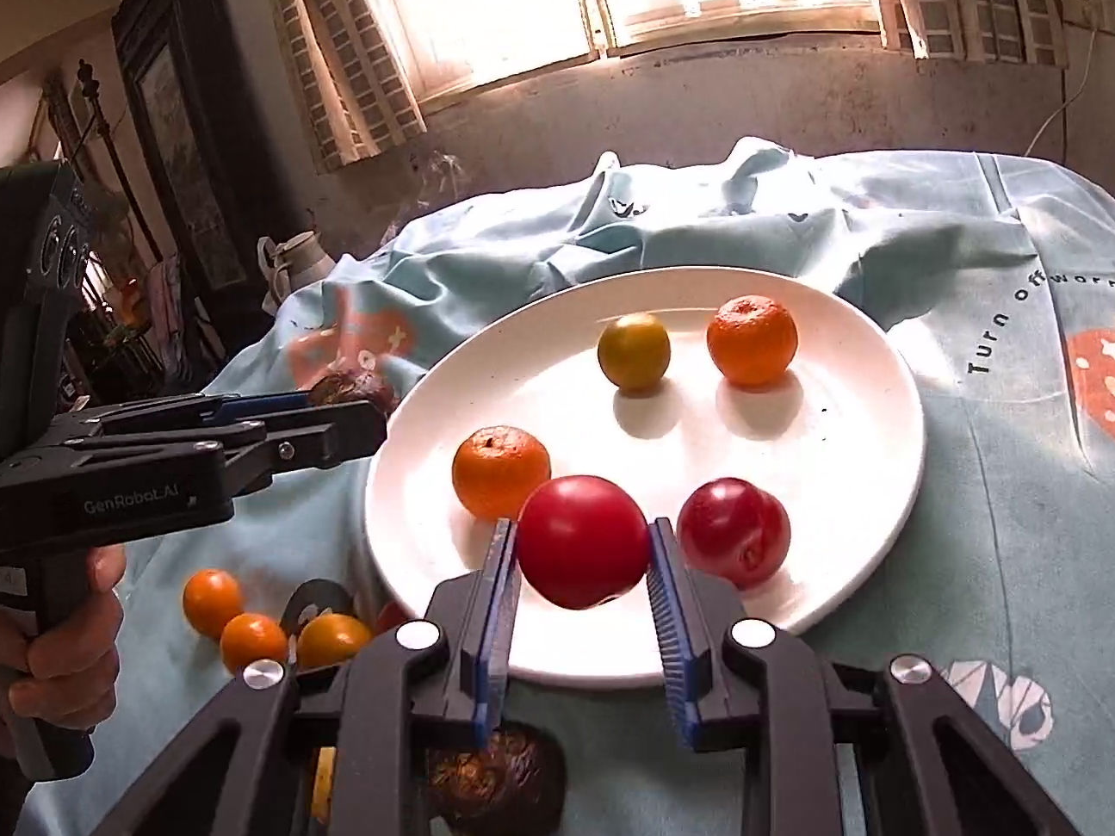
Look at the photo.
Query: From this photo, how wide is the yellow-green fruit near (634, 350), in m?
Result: 0.038 metres
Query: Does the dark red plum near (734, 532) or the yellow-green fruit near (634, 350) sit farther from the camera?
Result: The yellow-green fruit
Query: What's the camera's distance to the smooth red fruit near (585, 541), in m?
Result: 0.103 metres
